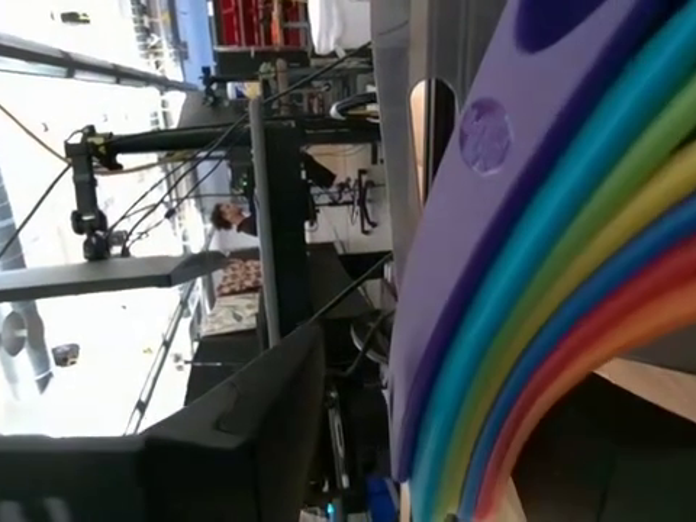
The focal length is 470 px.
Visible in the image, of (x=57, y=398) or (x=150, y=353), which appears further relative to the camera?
(x=150, y=353)

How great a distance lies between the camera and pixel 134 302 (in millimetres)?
3933

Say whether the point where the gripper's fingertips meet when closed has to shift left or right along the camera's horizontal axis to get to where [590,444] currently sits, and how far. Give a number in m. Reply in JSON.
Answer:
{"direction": "right", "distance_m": 0.019}

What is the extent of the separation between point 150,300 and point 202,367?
0.880 m

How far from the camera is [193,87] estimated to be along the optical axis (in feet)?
14.191

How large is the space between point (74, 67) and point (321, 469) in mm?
3965

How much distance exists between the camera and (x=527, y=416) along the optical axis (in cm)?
7.2

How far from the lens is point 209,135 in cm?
104.5

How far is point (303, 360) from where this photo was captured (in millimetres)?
84

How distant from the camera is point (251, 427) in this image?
62 mm

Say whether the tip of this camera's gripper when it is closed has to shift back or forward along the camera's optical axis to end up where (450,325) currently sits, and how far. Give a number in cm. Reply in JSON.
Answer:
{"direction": "back", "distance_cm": 4.0}

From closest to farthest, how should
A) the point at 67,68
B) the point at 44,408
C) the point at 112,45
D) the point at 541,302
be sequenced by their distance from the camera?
the point at 541,302
the point at 44,408
the point at 67,68
the point at 112,45

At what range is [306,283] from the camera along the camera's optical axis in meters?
0.731

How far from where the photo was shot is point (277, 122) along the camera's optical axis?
2.265 feet

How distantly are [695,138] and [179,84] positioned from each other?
15.804 feet

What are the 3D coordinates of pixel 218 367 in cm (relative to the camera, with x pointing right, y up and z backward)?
(-98.1, -80.7, -357.8)

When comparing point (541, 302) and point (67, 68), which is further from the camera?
point (67, 68)

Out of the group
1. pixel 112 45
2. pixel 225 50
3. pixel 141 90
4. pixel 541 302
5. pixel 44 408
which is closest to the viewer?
pixel 541 302

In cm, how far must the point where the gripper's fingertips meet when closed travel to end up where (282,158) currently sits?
62.0

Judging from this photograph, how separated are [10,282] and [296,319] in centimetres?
39.1

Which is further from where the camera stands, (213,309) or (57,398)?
(213,309)

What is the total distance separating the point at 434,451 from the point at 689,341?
11.3cm

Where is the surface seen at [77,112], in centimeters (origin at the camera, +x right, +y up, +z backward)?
(-206.7, 113.5, -363.6)

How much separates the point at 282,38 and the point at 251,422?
405.2 cm

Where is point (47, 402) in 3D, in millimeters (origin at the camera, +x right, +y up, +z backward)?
(-1983, -932, -3117)

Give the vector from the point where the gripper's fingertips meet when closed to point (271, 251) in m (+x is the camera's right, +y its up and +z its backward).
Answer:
(-0.126, 0.033, -0.593)

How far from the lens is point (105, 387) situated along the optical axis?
355.2 centimetres
